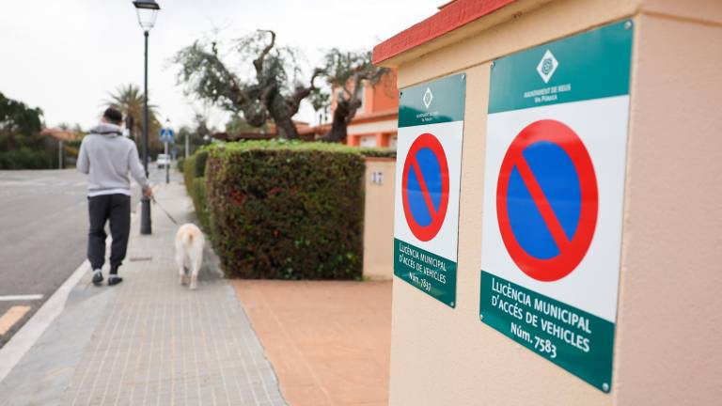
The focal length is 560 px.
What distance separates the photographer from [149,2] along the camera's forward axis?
11.2 m

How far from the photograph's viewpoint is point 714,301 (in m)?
1.45

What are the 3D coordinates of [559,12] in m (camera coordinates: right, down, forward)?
(0.57, -0.55, 1.62)

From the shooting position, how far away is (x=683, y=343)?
1446 millimetres

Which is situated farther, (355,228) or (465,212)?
(355,228)

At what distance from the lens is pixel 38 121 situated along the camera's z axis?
182 feet

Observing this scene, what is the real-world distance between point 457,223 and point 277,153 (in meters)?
5.18

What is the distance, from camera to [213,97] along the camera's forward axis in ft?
54.4

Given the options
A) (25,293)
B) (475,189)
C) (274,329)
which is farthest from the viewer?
(25,293)

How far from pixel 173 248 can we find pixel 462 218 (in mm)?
8368

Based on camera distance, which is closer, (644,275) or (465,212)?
(644,275)

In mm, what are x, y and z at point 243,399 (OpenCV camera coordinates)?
(-761, 1270, 3637)

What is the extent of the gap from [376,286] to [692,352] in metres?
5.95

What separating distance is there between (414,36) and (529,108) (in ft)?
2.82

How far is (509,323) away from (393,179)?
577 centimetres

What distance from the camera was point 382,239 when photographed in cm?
755

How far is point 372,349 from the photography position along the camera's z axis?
4.75m

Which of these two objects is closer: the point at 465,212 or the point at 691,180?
the point at 691,180

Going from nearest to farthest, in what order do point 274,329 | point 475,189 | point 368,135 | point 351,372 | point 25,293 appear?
point 475,189, point 351,372, point 274,329, point 25,293, point 368,135

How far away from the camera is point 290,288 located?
22.9ft

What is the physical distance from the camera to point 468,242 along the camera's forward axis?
209 centimetres

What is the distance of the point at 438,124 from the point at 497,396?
1.06 meters

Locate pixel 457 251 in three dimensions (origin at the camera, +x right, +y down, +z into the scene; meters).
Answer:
(0.37, 0.19, 2.16)
